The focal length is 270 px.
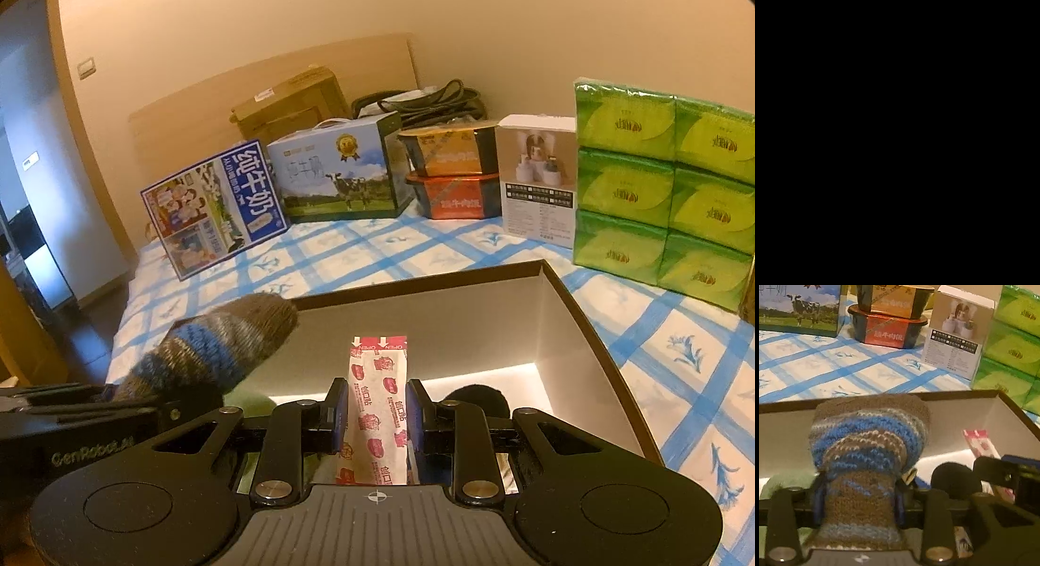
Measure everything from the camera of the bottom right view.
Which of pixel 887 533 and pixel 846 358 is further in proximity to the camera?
pixel 846 358

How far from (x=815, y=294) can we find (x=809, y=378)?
0.828 ft

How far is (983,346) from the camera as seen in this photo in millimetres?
546

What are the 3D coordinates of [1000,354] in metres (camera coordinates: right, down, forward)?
(0.219, -0.147, 0.526)

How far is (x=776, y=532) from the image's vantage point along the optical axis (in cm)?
6.5

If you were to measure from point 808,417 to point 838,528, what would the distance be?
7.35 inches

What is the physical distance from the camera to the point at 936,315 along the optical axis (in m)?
0.560

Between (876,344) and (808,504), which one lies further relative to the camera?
(876,344)

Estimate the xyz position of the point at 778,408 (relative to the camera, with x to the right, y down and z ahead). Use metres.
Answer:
(-0.117, -0.016, 0.240)

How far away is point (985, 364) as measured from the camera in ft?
1.795

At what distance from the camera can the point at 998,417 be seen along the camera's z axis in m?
0.364

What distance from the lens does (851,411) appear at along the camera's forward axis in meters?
0.155

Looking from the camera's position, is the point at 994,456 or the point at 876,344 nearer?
the point at 994,456

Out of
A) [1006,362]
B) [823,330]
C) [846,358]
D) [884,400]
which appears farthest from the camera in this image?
[823,330]

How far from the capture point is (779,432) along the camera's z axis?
255 millimetres

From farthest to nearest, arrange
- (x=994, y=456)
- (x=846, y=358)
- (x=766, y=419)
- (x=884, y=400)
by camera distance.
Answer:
1. (x=846, y=358)
2. (x=766, y=419)
3. (x=994, y=456)
4. (x=884, y=400)

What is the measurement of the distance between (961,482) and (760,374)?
412 millimetres

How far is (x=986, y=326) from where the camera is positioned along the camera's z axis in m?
0.533

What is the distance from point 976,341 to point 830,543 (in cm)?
56.3

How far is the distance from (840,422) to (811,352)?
0.486 meters

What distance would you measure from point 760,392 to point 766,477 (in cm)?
19.7

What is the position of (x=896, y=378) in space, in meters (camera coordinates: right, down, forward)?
(-0.005, -0.098, 0.553)

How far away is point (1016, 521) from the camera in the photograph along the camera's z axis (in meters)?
0.080
